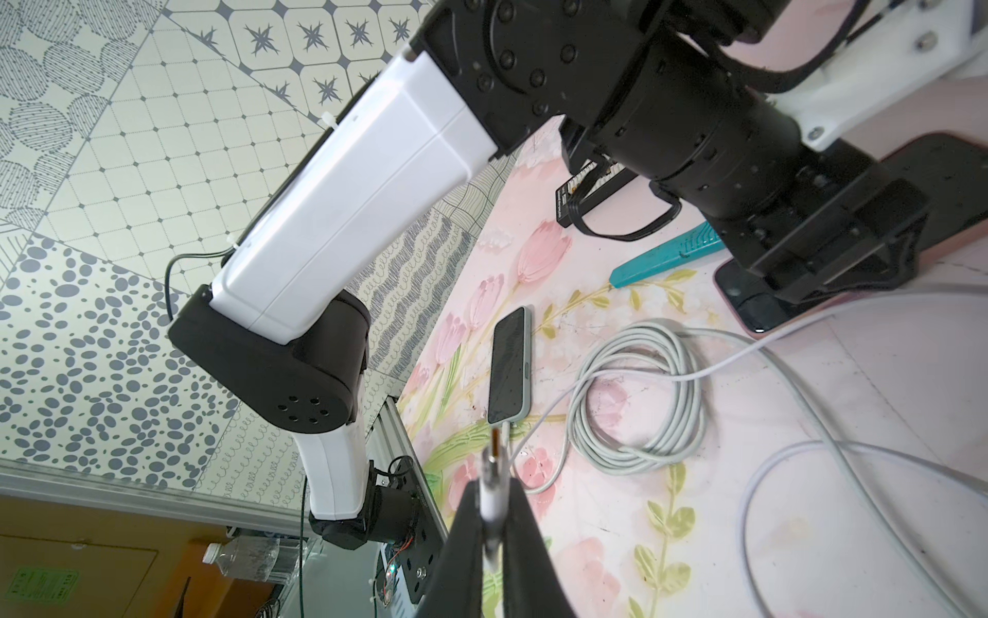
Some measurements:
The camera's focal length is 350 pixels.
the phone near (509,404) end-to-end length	0.145 m.
